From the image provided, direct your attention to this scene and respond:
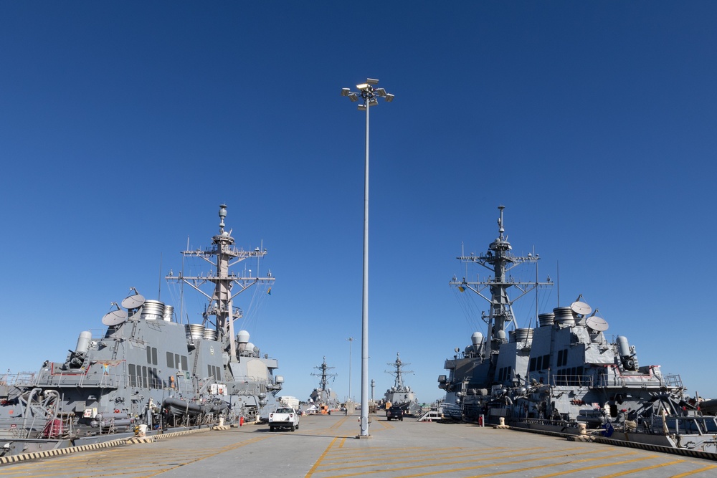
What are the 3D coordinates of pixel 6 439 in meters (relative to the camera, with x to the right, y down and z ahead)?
(-10.74, 6.12, 17.33)

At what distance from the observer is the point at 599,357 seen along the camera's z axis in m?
31.1

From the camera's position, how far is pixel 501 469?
13609 mm

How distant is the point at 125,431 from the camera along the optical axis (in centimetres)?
2308

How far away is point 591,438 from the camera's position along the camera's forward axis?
23312mm

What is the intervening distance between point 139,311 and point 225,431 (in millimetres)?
8591

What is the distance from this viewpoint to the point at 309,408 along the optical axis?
74250 millimetres

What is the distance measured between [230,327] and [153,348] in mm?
17609

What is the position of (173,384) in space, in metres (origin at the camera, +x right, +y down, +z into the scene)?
(-10.04, 7.88, 30.78)

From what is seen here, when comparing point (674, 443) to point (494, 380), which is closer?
point (674, 443)

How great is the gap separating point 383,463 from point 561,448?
8.21 m

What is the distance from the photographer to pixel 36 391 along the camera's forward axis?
22656 mm

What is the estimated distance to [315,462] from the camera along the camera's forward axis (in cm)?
1475

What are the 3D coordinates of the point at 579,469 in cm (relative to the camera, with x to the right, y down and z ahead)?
(534, 558, 1373)

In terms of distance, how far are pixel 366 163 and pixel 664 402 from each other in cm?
1615

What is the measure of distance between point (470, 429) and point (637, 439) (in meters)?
12.0

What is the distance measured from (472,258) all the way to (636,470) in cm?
4130

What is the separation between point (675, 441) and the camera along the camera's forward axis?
746 inches

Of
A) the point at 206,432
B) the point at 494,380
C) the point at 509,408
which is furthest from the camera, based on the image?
the point at 494,380

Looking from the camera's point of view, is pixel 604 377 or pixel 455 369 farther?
pixel 455 369

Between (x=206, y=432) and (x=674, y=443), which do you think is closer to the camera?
(x=674, y=443)

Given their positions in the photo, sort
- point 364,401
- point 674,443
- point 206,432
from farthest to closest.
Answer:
point 206,432
point 364,401
point 674,443

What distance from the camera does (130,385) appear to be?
25.7 meters
